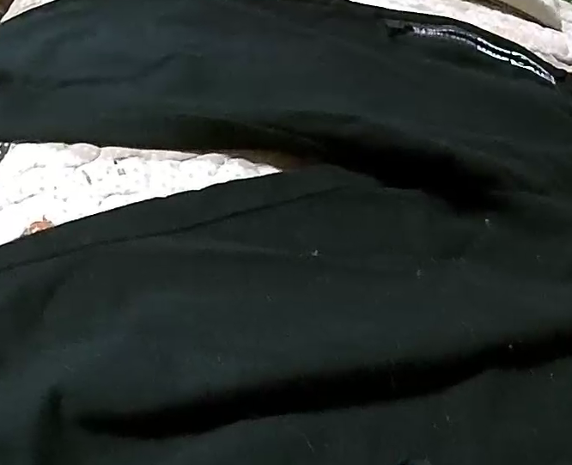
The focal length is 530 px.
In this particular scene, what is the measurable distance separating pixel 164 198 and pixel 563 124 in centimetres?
27.8

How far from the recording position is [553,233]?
0.24 metres

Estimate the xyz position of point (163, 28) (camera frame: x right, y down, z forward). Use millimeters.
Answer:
(-69, -126, 301)

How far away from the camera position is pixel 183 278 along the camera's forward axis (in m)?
0.18

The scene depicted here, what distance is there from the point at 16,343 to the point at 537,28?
0.54 meters

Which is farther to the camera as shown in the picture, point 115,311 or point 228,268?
point 228,268

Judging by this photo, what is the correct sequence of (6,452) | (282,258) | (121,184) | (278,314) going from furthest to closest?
(121,184)
(282,258)
(278,314)
(6,452)

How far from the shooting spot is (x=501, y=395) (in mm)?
178

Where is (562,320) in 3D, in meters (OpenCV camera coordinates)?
(0.119, 0.032, 0.199)

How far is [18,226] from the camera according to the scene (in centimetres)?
19.7

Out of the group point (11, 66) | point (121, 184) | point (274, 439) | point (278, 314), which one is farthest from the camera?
point (11, 66)

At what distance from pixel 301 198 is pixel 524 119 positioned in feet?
0.62

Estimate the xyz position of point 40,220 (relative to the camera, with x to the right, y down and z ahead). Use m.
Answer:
(-0.099, -0.007, 0.199)

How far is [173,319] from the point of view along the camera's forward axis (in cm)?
16.0

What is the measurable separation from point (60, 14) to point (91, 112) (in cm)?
12.9

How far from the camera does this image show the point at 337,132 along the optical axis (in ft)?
0.77

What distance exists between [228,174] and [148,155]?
3.8 centimetres

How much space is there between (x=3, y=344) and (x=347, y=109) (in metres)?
0.18

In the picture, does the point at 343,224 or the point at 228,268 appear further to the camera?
the point at 343,224

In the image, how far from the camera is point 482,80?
33.6 cm

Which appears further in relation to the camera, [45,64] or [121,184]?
[45,64]

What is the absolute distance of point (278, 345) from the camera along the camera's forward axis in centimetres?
15.9

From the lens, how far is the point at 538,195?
0.829ft
